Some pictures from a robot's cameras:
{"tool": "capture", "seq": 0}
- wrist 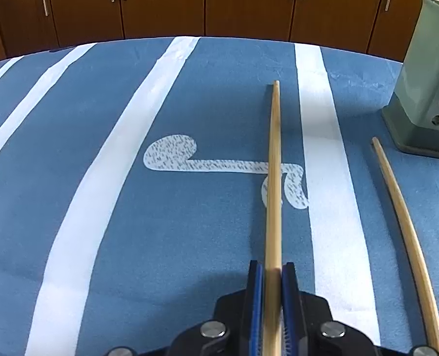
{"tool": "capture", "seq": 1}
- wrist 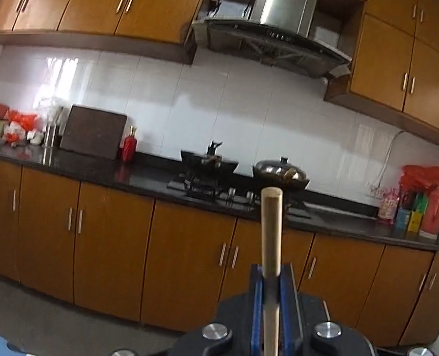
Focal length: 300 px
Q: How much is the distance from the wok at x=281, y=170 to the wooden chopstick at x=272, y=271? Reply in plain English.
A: approx 57 inches
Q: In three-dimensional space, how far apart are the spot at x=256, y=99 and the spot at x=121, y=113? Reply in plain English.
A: About 35 inches.
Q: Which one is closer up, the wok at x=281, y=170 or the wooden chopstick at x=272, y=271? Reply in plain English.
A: The wooden chopstick is the nearer one.
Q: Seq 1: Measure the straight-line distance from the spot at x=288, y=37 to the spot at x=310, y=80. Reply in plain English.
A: I get 21 inches.
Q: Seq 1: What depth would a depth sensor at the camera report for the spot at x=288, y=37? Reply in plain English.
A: Around 54 inches.
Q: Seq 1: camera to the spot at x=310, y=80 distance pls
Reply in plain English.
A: Its depth is about 73 inches.
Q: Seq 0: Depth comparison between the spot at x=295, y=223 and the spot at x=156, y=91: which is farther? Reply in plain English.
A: The spot at x=156, y=91, I'd say.
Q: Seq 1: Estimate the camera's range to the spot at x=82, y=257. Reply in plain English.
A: Somewhere near 53 inches.
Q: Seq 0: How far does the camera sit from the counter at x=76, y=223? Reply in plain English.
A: Roughly 6 inches from the viewpoint.
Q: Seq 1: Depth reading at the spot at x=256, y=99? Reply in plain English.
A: 73 inches or so.
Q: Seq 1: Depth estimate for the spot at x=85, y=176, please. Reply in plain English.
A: Around 52 inches.
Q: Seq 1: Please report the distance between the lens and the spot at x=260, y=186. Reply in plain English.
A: I'd estimate 62 inches.
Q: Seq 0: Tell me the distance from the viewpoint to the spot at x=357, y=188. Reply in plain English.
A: 6 inches from the camera.
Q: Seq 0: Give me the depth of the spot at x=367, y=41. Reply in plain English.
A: About 46 inches from the camera.
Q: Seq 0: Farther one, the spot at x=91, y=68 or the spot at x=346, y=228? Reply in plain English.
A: Probably the spot at x=91, y=68.
